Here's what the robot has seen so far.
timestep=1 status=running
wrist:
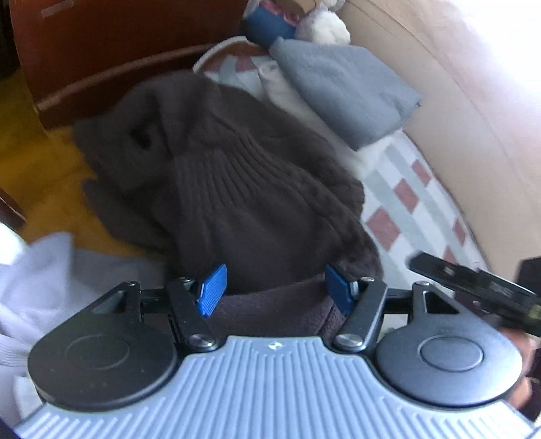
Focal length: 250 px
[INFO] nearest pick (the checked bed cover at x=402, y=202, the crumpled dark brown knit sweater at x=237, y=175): The crumpled dark brown knit sweater
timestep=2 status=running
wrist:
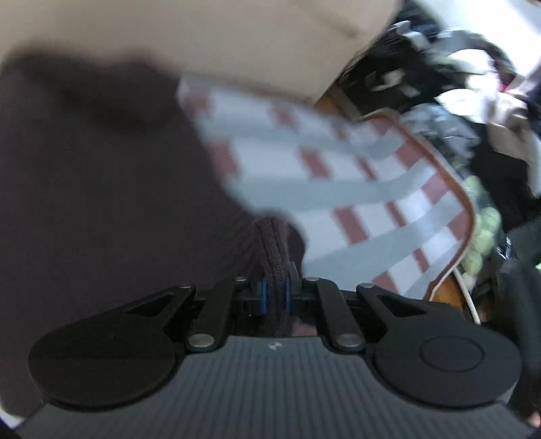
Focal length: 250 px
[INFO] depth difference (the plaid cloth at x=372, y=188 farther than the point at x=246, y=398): 45 centimetres
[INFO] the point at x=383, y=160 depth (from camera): 60 centimetres
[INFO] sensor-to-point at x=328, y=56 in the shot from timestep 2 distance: 50 centimetres
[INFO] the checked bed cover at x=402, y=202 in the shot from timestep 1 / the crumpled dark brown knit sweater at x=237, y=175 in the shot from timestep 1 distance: 40 centimetres
